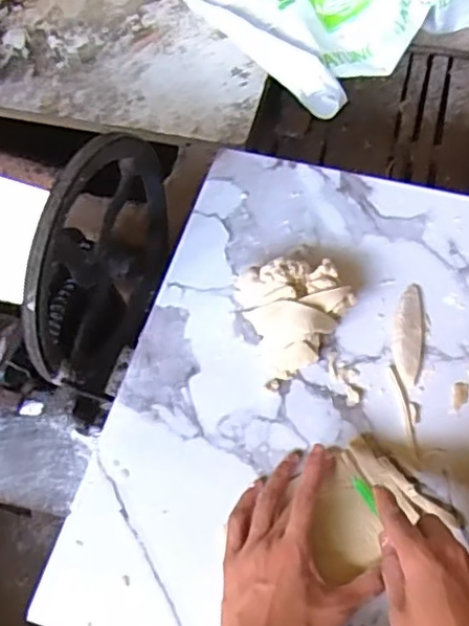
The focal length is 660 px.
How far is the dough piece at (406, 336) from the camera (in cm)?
62.0
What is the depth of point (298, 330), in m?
0.59
